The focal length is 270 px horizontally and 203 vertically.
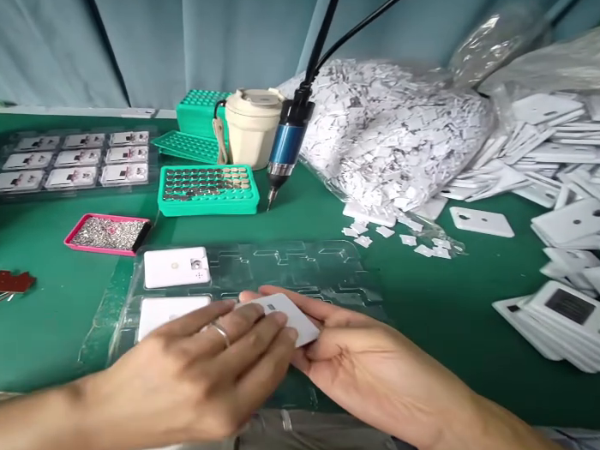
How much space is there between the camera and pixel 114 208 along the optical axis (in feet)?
1.10

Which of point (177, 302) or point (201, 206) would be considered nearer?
point (177, 302)

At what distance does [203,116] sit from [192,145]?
0.07 meters

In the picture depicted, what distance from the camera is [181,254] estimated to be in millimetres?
288

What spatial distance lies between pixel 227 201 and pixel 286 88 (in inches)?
11.64

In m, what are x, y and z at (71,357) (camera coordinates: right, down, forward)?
(-0.208, 0.167, 0.214)

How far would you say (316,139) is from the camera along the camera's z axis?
0.42 m

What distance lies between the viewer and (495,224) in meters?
0.47

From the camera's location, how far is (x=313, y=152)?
1.417 ft

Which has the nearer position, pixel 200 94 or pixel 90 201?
pixel 90 201

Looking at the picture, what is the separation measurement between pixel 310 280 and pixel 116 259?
0.23 metres

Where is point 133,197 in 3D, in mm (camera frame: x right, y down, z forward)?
(-243, -54, 353)

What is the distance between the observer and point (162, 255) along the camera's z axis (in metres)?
0.28

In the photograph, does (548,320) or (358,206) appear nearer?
(548,320)

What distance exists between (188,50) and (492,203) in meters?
0.62

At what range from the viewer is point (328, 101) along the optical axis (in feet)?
1.32

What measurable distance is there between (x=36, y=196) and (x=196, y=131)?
31.0 centimetres

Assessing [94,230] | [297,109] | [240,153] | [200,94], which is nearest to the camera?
[297,109]

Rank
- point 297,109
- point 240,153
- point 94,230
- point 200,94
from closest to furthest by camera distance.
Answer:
point 297,109, point 94,230, point 240,153, point 200,94

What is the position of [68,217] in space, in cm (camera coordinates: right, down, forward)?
(-31.4, -1.0, 30.4)

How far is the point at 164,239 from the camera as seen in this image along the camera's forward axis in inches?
12.82

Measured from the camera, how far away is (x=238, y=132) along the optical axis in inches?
14.77

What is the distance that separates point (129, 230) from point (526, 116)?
0.59 m
